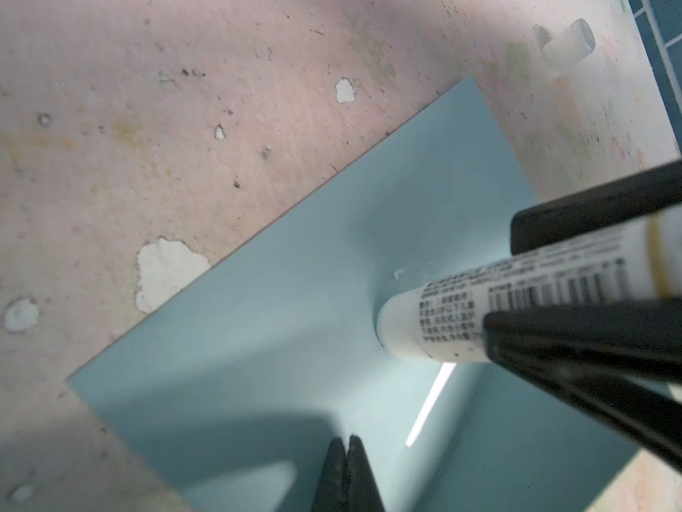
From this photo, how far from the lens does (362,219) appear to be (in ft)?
0.395

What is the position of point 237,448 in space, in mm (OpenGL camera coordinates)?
(-30, -52, -81)

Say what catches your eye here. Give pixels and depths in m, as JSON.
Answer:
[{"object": "teal envelope", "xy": [279, 356], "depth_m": 0.093}, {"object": "translucent white cap", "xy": [569, 45], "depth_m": 0.234}, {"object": "thin white strip", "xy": [430, 404], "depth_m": 0.115}]

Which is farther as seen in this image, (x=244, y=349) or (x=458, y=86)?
(x=458, y=86)

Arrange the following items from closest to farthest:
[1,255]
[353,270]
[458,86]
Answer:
[1,255] < [353,270] < [458,86]

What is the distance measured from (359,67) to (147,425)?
15.1 cm

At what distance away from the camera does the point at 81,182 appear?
8.2cm

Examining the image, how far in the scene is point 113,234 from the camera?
0.082 metres

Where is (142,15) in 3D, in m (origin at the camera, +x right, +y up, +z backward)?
(-0.063, 0.071, -0.101)

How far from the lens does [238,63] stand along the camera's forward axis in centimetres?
11.3

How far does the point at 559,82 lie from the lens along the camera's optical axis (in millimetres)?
251

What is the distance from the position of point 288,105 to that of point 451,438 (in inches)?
5.54

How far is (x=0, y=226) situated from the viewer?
0.236 ft

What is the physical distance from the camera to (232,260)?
9.4 centimetres

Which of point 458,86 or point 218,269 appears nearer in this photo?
point 218,269

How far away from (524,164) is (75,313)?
232 mm

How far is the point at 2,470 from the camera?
0.061m

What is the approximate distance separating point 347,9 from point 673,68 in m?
0.593
